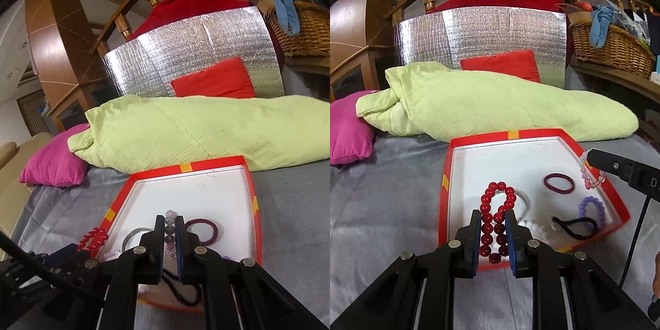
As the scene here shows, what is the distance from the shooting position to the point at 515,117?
0.337 metres

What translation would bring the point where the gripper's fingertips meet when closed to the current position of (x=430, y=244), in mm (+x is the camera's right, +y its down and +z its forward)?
(-84, 66, 52)

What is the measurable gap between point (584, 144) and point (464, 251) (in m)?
0.398

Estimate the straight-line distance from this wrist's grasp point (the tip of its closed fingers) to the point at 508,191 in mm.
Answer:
28

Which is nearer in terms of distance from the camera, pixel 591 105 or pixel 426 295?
pixel 426 295

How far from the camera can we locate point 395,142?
370 mm

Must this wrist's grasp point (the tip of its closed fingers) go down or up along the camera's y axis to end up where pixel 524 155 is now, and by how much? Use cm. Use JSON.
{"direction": "up", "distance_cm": 6.2}

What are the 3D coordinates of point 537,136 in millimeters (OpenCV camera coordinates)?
(102, -69, 358)

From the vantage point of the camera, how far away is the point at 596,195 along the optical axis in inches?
8.80

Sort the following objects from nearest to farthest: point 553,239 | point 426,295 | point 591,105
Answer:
point 426,295, point 553,239, point 591,105

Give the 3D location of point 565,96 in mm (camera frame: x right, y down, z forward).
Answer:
(186, -180, 352)

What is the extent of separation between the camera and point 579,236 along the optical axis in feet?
0.556

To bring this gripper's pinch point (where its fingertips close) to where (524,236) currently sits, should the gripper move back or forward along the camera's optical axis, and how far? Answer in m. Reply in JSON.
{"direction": "back", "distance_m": 0.044}

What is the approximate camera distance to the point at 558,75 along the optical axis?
79.9 cm

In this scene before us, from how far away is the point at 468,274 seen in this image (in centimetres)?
6.0

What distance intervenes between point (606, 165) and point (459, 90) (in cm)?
30.5

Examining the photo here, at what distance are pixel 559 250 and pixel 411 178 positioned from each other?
0.300m

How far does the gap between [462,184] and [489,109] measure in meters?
0.168

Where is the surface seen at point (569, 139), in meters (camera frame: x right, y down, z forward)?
(0.170, -0.060, 0.325)

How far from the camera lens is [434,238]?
0.616 feet

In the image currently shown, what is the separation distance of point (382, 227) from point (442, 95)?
28.6 centimetres

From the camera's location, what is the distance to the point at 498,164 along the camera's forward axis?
301 mm

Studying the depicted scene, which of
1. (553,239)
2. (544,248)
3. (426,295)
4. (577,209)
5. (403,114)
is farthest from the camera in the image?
(403,114)

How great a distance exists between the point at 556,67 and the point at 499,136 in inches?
30.44

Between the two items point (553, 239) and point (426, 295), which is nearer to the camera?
point (426, 295)

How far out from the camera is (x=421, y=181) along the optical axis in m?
0.283

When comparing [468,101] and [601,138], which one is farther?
[601,138]
